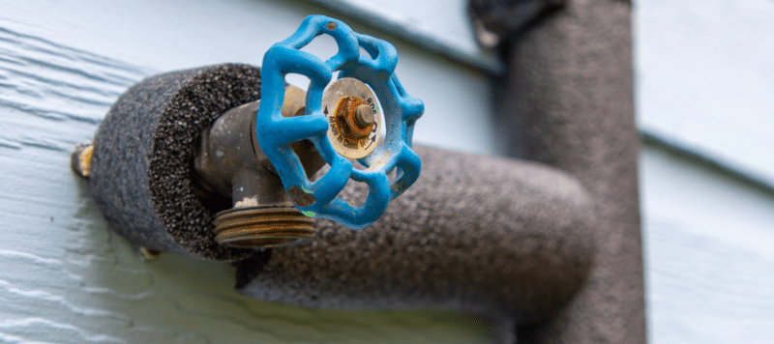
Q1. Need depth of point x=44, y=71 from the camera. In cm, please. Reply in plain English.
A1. About 24.7 centimeters.

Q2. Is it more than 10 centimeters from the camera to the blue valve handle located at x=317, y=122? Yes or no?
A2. Yes

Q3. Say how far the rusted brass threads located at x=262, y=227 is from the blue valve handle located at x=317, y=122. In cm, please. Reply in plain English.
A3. approx 4.3 centimeters

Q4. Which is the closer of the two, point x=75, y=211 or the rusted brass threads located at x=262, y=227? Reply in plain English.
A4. Looks like the rusted brass threads located at x=262, y=227.

